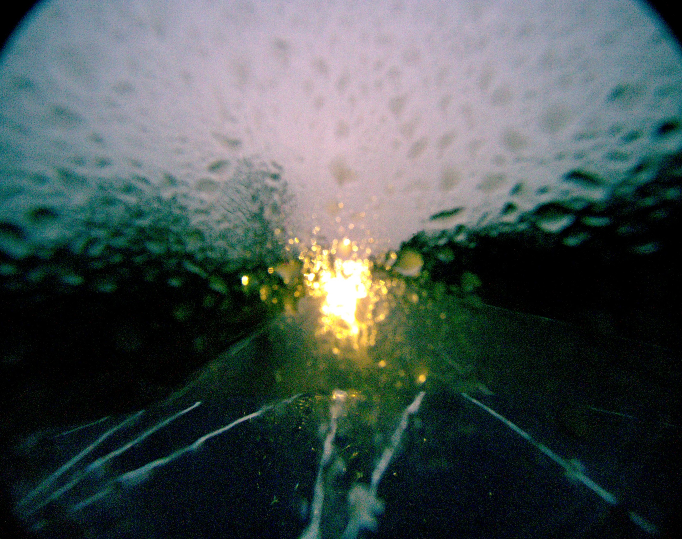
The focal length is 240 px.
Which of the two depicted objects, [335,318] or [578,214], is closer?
[335,318]

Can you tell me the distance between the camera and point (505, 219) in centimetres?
1585

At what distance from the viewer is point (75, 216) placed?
40.2 meters

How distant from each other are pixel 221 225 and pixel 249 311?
67232 millimetres

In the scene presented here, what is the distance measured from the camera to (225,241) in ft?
235

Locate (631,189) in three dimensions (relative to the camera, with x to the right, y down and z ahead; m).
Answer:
(11.76, -3.34, 9.73)

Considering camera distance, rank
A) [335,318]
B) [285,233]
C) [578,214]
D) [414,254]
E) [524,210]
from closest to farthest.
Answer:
[335,318], [578,214], [524,210], [285,233], [414,254]

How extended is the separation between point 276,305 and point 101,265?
162ft

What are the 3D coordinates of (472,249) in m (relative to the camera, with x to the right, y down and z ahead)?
(11.76, -2.03, 21.66)

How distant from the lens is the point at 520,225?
48.6 feet

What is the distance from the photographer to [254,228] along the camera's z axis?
27420mm

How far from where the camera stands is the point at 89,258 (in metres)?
40.5

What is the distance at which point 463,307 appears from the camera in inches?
390

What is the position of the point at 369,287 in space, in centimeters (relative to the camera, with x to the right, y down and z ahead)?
(236, 138, 2109)

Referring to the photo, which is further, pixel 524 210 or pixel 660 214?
pixel 524 210

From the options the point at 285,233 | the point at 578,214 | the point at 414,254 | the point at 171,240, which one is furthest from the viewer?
the point at 171,240

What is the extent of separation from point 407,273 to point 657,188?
2877 centimetres

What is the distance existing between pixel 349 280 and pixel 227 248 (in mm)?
61970

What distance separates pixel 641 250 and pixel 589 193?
5.31 meters

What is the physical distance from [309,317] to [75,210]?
55008 mm

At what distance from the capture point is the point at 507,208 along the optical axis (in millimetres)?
16110

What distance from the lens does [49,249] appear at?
3921 centimetres

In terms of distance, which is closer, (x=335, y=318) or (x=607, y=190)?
(x=335, y=318)
